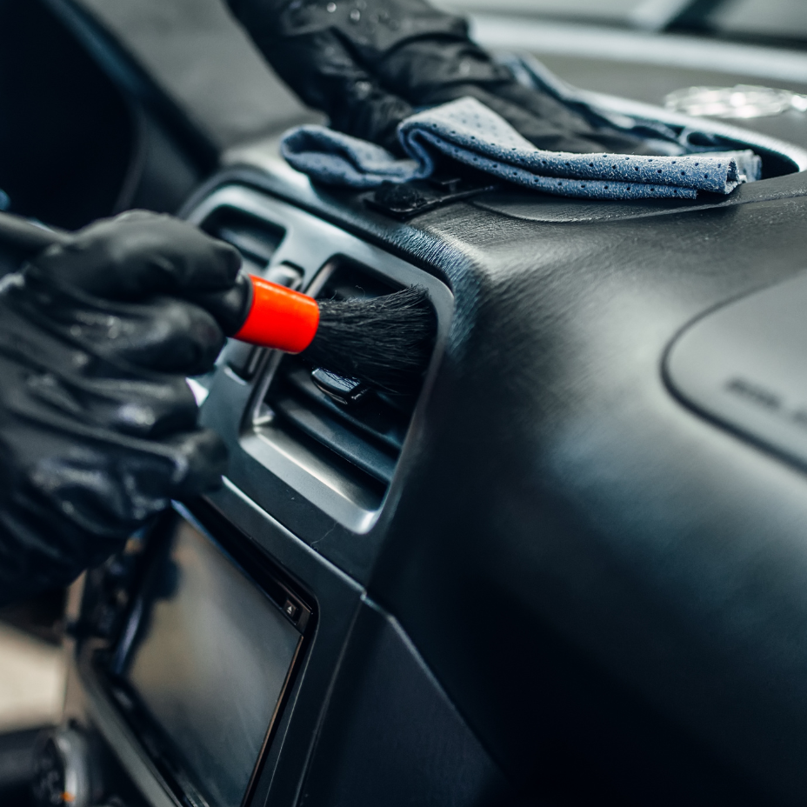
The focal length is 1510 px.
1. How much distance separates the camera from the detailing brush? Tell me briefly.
That's 467 mm.
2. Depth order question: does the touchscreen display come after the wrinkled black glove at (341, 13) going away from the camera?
Nope.
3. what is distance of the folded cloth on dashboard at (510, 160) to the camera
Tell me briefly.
525 mm or so.
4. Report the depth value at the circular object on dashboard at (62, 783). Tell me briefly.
Its depth is about 603 mm.
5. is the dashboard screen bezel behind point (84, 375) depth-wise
Yep.
